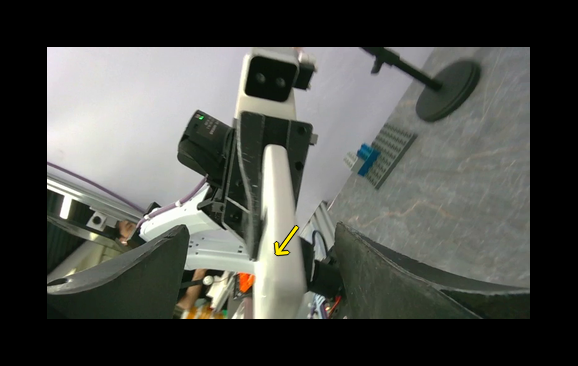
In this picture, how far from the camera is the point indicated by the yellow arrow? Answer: about 134 mm
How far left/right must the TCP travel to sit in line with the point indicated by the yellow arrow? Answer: right: 8 mm
